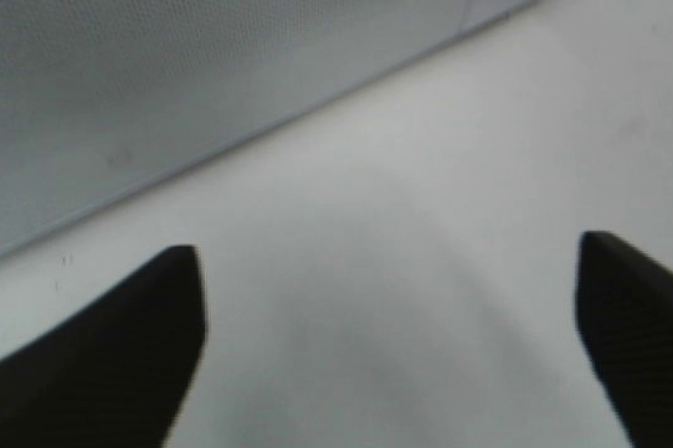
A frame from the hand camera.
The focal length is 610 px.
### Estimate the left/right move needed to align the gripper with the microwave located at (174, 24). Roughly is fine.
73mm to the left or so.

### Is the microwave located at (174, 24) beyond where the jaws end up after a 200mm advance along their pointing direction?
No

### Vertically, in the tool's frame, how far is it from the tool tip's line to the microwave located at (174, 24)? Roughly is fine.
Shift 41mm up to line up.

